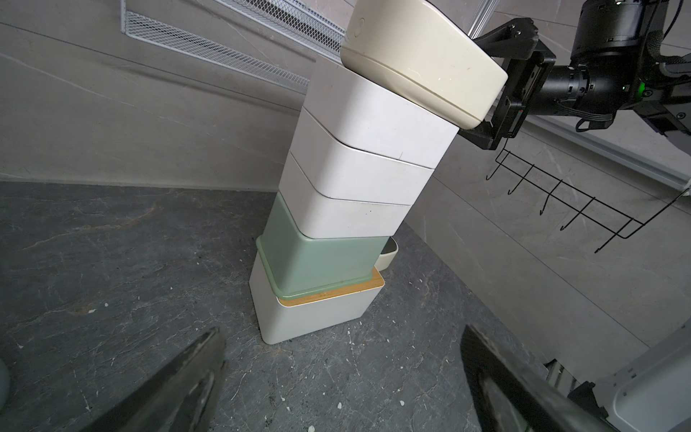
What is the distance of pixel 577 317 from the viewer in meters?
0.621

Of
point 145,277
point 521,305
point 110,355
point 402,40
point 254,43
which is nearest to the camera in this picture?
point 402,40

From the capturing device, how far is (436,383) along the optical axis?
0.443 meters

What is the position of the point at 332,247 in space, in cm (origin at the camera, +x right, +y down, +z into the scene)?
(-1.6, 5.1, 32.9)

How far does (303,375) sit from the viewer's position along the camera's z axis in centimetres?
35.9

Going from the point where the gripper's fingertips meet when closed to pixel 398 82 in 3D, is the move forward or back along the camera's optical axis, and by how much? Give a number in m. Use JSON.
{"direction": "forward", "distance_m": 0.137}

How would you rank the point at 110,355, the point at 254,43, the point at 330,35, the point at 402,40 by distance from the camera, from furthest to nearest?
the point at 330,35
the point at 254,43
the point at 110,355
the point at 402,40

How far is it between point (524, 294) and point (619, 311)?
184 mm

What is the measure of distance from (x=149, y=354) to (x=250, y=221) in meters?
0.301

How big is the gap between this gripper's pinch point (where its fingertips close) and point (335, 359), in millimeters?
356

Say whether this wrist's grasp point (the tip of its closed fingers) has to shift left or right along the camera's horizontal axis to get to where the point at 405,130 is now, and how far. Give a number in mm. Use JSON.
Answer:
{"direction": "right", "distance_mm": 67}

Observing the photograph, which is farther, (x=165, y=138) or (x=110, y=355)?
(x=165, y=138)

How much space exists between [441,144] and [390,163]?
0.254 ft

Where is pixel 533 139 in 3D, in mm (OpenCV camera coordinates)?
(537, -181, 687)

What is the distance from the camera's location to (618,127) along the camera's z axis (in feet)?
1.866

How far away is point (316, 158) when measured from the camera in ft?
0.889

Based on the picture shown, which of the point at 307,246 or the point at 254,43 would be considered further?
the point at 254,43

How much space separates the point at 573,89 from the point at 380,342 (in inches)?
18.04

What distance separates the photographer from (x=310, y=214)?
0.934 feet

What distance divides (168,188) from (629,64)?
0.770m

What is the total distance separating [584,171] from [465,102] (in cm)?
57.9

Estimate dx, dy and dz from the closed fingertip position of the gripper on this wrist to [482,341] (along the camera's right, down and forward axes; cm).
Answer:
(4.8, -0.7, -1.1)

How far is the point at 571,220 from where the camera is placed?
2.049 ft

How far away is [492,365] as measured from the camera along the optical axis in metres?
0.076

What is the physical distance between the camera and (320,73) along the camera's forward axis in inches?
10.74

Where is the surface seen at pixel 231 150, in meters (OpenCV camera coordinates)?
(-0.283, -0.133, 0.607)

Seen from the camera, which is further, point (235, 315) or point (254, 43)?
point (254, 43)
